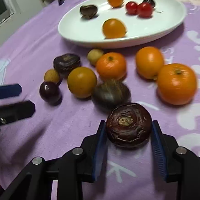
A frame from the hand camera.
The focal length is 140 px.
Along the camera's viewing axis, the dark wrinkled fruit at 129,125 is 4.3 in out.
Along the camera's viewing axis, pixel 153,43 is 7.7 in out.
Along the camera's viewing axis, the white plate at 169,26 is 6.2 in out.
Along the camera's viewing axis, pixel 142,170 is 4.3 in out.
